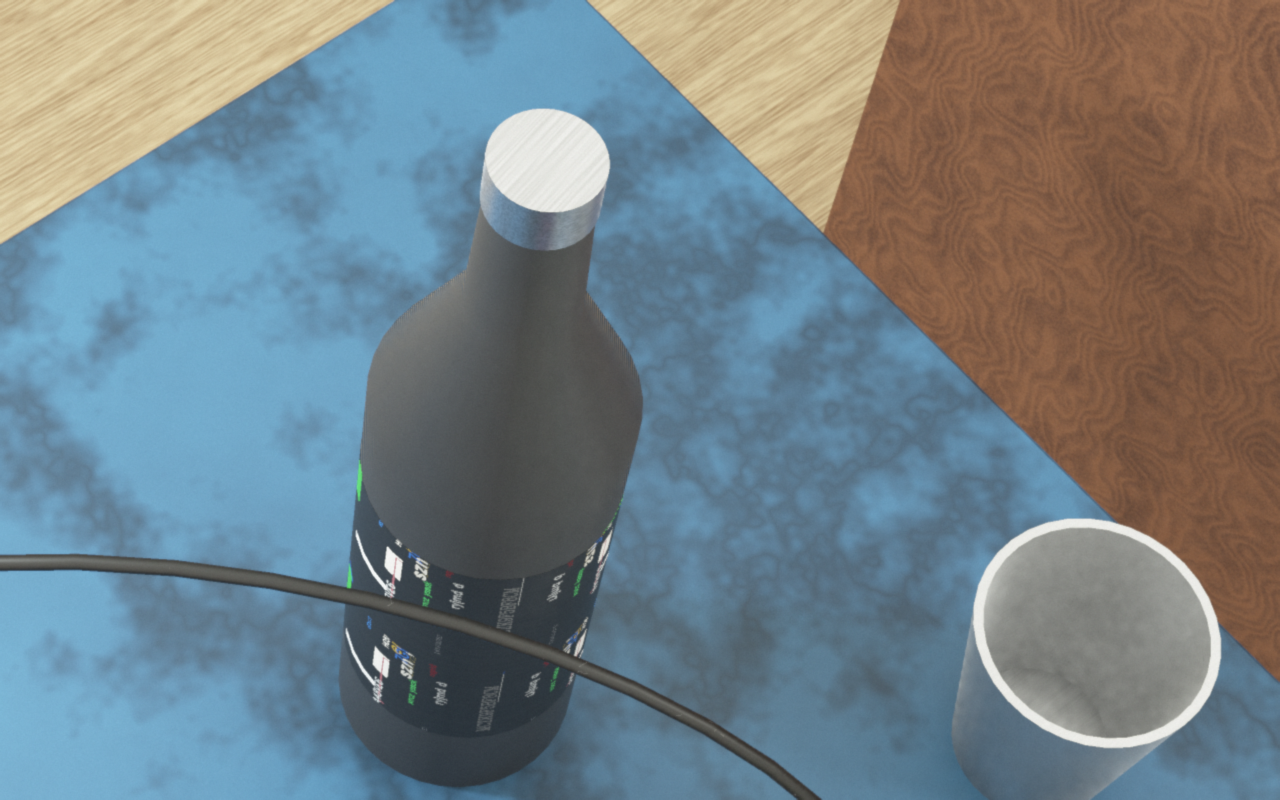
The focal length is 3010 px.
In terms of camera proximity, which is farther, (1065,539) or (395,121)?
(395,121)

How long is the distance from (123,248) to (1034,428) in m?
0.726

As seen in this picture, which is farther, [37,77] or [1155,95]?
[37,77]

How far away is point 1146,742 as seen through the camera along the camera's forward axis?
91.1 centimetres

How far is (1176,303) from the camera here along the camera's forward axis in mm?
1487

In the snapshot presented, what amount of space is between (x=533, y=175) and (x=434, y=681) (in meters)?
0.226

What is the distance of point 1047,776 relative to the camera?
0.944 metres

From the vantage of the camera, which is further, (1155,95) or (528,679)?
(1155,95)

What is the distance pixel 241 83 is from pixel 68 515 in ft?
3.239

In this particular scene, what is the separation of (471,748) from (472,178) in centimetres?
23.7

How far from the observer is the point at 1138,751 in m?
0.919

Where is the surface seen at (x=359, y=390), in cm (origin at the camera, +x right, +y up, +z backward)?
(-9.6, 0.3, -103.4)

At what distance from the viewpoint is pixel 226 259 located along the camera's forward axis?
1.053 m

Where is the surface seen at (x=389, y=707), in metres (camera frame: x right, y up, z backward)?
(-0.077, -0.095, -0.930)

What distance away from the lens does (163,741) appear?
0.961 meters

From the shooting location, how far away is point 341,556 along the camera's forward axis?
1.001 m

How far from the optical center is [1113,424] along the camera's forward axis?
1.591 metres

